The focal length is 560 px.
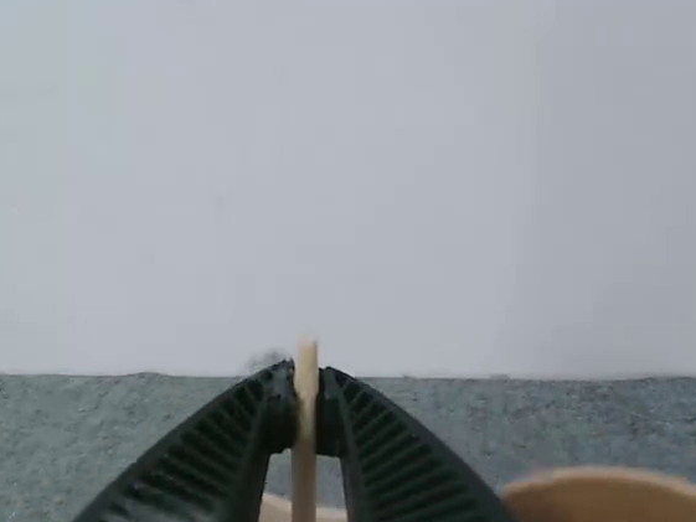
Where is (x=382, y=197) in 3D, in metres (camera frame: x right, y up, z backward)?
(0.024, 0.044, -0.392)

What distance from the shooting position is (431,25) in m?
0.333

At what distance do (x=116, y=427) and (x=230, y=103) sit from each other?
0.822 feet

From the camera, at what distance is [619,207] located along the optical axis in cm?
36.6

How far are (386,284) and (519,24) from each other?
0.197 m

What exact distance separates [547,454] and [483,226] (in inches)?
6.06

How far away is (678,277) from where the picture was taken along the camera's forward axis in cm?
38.2

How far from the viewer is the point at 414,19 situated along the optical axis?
0.333m

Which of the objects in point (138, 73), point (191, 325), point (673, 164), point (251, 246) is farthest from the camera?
point (191, 325)

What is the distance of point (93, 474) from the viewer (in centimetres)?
37.9

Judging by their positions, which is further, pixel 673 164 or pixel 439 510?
pixel 673 164

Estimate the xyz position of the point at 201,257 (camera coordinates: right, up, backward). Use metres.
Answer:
(-0.116, 0.003, -0.443)

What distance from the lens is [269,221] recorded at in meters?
0.417

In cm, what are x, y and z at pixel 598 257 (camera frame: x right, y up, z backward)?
(17.2, 0.3, -38.5)

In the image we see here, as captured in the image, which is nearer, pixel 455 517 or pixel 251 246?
pixel 455 517

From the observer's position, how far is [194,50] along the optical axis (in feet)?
1.195

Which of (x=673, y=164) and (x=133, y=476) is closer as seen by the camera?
(x=133, y=476)

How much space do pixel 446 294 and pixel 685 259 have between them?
160 millimetres

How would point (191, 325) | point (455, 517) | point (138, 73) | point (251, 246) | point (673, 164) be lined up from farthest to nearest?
point (191, 325)
point (251, 246)
point (138, 73)
point (673, 164)
point (455, 517)

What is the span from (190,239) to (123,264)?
68 mm

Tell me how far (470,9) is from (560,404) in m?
0.264

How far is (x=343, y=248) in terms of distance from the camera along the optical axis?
417 mm

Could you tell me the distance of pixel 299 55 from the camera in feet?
1.166
